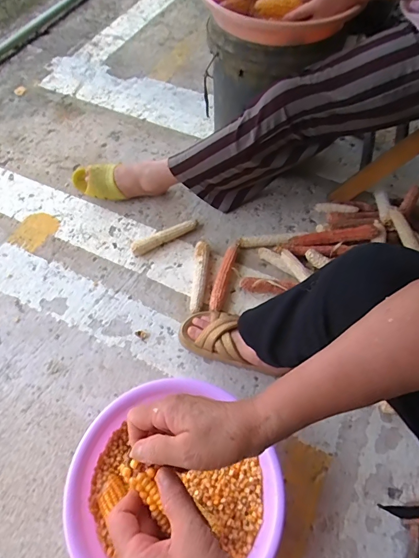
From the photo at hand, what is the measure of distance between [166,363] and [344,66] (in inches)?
27.65

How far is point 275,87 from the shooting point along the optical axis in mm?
775

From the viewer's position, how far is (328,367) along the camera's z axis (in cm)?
30.1

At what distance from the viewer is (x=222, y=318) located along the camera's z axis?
77.4 cm

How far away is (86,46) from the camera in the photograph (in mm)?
1573

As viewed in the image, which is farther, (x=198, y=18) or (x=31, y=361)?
(x=198, y=18)

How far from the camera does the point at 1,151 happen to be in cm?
114.6

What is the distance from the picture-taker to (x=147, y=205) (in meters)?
1.036

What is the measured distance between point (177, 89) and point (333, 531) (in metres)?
1.396

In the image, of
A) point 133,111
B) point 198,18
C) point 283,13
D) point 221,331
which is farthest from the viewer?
point 198,18

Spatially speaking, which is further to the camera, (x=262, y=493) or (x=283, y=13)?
(x=283, y=13)

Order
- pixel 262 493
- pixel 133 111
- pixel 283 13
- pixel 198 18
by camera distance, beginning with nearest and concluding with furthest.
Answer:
1. pixel 262 493
2. pixel 283 13
3. pixel 133 111
4. pixel 198 18

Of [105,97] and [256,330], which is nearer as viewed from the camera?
[256,330]

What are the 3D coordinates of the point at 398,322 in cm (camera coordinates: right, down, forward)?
(15.0, 3.5, 29.7)

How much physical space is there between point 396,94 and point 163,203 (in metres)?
0.608

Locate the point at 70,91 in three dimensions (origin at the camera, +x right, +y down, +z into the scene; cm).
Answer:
(-52.8, -71.0, 137.7)

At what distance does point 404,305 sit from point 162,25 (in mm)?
1861

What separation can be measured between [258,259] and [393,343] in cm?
65.2

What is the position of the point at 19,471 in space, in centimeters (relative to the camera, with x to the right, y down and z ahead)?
(-35.6, 36.1, 68.2)

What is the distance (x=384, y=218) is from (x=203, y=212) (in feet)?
1.506

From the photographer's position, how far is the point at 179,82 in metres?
1.433

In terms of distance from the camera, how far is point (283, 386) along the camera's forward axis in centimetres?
30.2

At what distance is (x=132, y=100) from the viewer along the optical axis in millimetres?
1328
